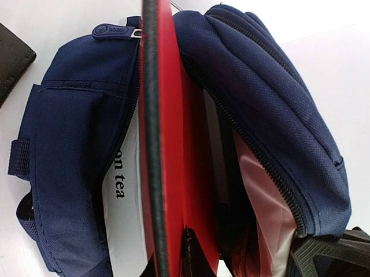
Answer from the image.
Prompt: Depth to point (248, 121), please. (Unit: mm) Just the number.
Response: 86

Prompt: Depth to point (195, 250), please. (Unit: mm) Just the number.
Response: 70

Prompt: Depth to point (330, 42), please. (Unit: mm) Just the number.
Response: 526

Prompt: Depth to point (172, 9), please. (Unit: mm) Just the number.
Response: 428

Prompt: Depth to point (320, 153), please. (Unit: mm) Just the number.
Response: 69

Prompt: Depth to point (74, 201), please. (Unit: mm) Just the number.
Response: 114

